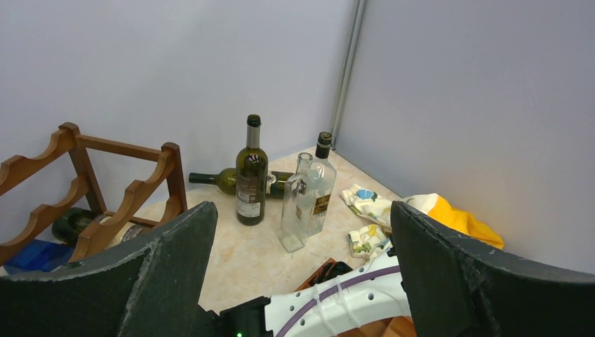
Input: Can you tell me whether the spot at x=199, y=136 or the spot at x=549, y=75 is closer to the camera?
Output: spot at x=549, y=75
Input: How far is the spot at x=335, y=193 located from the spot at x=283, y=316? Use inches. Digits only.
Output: 23.0
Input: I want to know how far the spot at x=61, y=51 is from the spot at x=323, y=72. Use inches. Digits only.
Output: 26.9
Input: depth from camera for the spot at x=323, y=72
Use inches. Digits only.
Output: 39.0
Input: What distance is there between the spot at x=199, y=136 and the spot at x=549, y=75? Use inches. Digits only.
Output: 32.6
